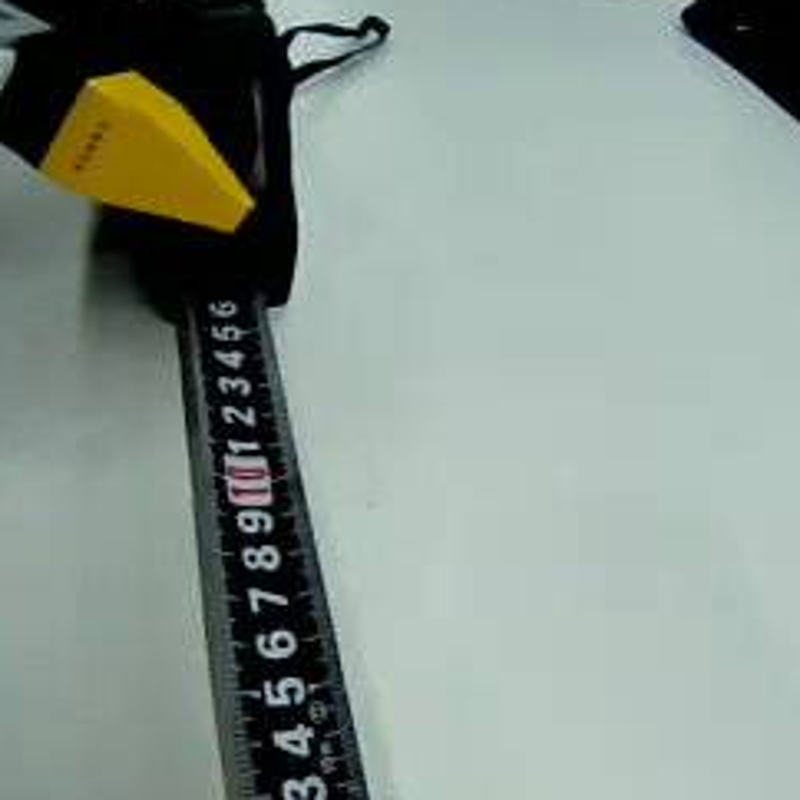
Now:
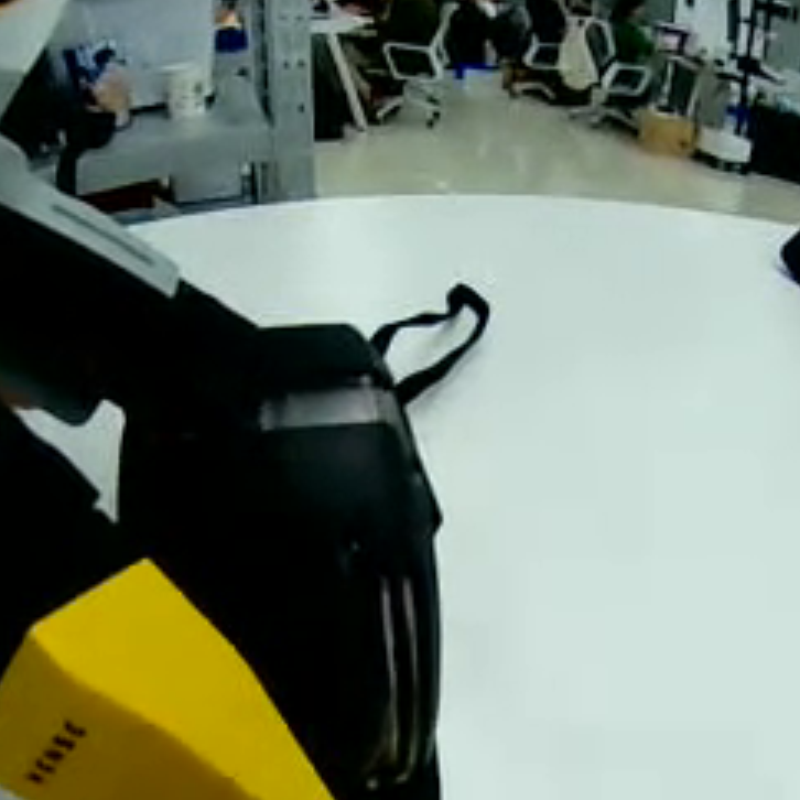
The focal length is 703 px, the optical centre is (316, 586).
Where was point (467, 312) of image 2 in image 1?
[372, 33]
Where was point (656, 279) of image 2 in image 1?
[551, 21]
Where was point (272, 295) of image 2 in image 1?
hidden
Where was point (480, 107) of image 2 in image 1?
out of view
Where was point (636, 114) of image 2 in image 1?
out of view
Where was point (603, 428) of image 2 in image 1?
[467, 98]
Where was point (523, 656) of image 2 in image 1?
[376, 204]
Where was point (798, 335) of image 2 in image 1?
[677, 68]
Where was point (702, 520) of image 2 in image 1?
[536, 150]
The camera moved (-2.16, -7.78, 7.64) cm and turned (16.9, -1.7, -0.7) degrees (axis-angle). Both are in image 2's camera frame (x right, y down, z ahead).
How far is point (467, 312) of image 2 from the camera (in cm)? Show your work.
In image 1: (372, 33)
Lens distortion: too large to triangulate
Depth ≈ 28.0 cm
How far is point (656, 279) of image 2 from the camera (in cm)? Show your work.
In image 1: (551, 21)
Lens distortion: too large to triangulate
Depth ≈ 31.5 cm
